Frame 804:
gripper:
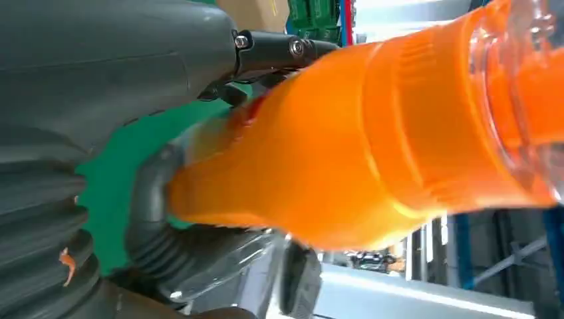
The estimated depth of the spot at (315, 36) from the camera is 3.2 m.
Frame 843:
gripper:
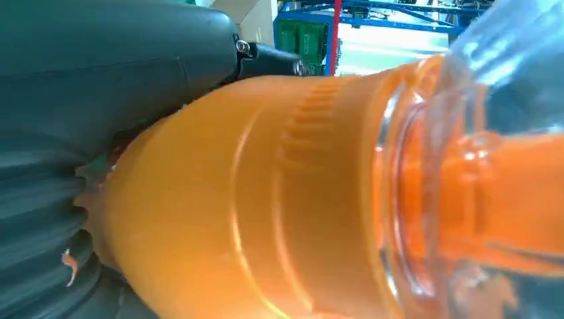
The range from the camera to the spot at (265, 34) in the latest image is 0.9 m.
